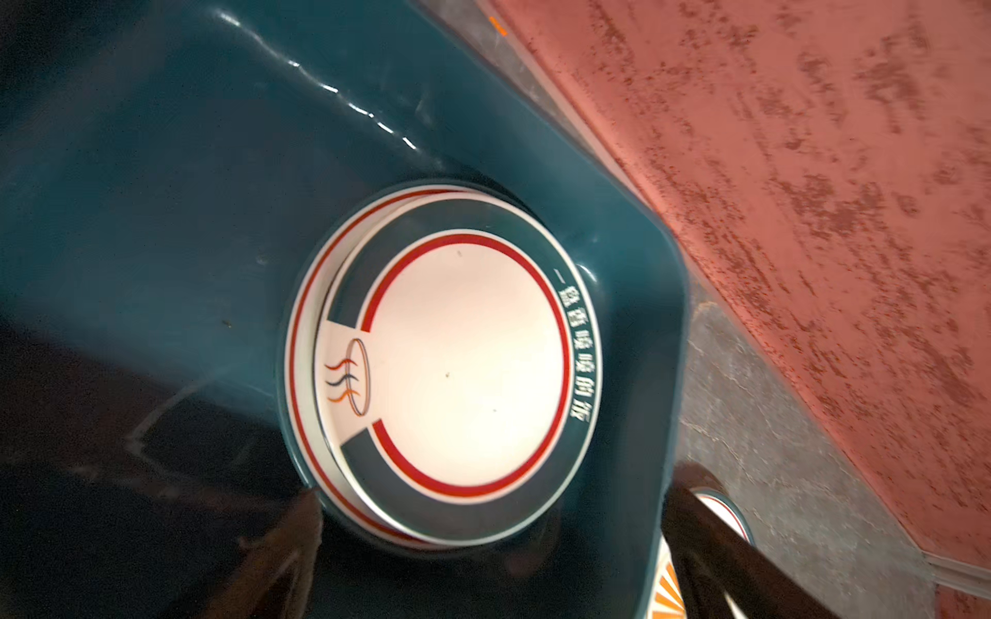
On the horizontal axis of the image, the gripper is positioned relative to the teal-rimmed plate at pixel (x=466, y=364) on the right.
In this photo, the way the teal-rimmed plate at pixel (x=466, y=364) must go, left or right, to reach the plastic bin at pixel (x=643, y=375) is right.
